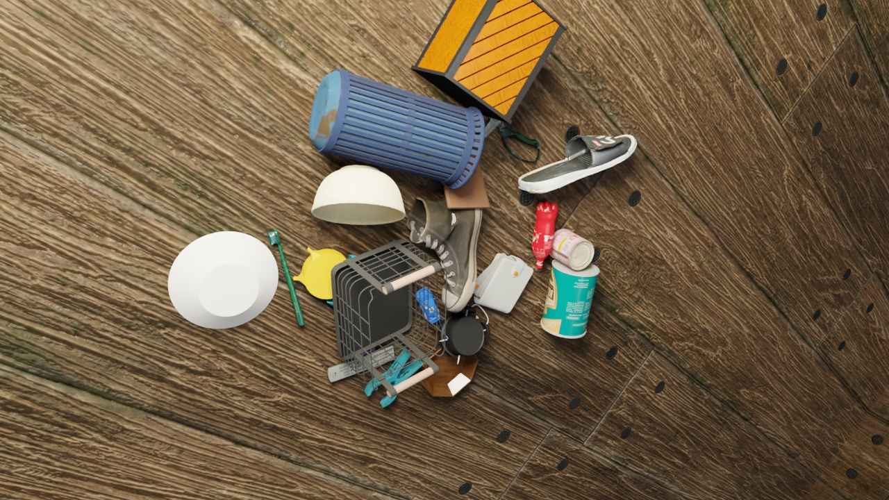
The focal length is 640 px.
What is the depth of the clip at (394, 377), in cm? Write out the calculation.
Opposite edges: (408, 350), (369, 396)
True size: about 12.1 cm
Size in pixels = sqrt((408 - 369)^2 + (396 - 350)^2) = 60 px
Depth = focal length * true size / size in pixels = 640 * 12.1 / 60 = 129.1 cm
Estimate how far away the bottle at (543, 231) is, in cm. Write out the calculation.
Opposite edges: (548, 201), (538, 269)
True size: about 14.0 cm
Size in pixels = sqrt((548 - 538)^2 + (269 - 201)^2) = 69 px
Depth = focal length * true size / size in pixels = 640 * 14.0 / 69 = 129.9 cm
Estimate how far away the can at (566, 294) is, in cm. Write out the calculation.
Opposite edges: (589, 265), (575, 339)
True size: about 16.0 cm
Size in pixels = sqrt((589 - 575)^2 + (339 - 265)^2) = 75 px
Depth = focal length * true size / size in pixels = 640 * 16.0 / 75 = 136.5 cm
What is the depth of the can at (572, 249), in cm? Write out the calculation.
Opposite edges: (553, 236), (594, 258)
True size: about 9.7 cm
Size in pixels = sqrt((594 - 553)^2 + (258 - 236)^2) = 47 px
Depth = focal length * true size / size in pixels = 640 * 9.7 / 47 = 132.1 cm
